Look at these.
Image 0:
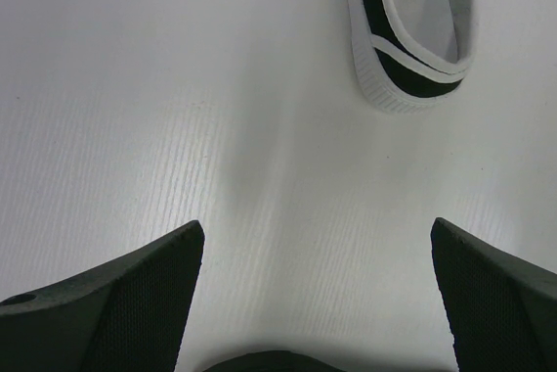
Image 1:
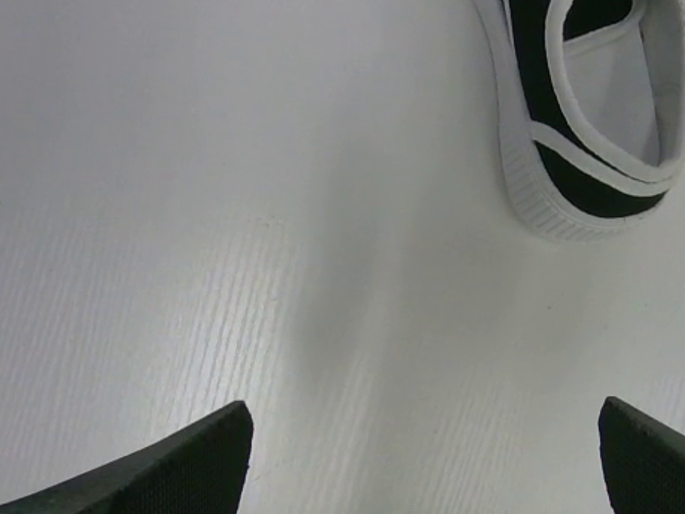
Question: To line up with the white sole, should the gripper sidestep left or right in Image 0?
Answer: Right

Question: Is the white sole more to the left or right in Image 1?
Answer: Right

